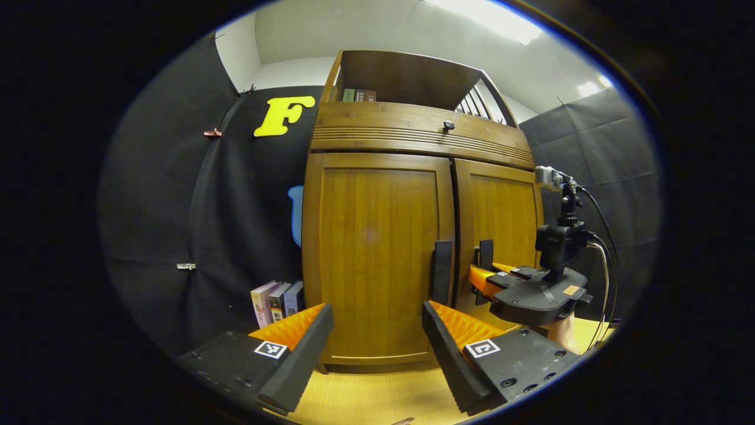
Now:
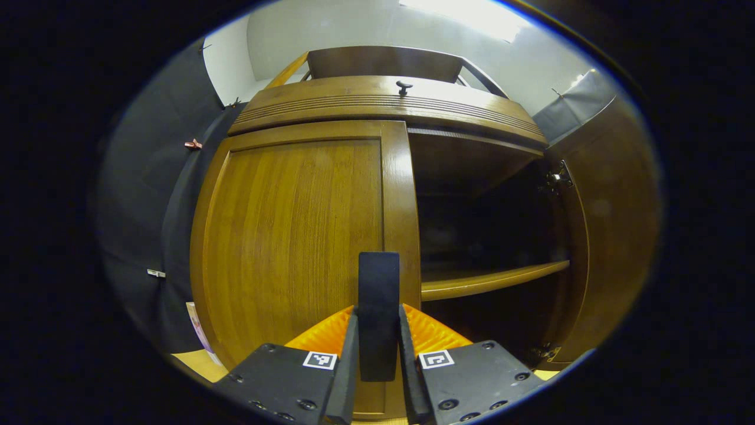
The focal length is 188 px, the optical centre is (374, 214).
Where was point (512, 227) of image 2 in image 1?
hidden
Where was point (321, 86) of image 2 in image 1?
[384, 113]
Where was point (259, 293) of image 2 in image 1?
[368, 267]
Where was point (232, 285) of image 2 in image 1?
[346, 265]
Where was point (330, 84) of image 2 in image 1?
[391, 112]
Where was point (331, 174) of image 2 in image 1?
[410, 195]
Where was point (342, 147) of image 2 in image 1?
[414, 177]
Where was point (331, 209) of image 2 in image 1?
[412, 217]
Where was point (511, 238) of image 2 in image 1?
hidden
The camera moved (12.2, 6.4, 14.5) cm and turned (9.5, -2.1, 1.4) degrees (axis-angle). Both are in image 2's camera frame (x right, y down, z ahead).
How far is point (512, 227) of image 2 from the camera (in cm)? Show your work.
In image 1: hidden, so can't triangulate
Estimated depth ≈ 35.4 cm
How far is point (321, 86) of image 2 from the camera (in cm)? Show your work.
In image 1: (384, 113)
Lens distortion: too large to triangulate
Estimated depth ≈ 24.3 cm
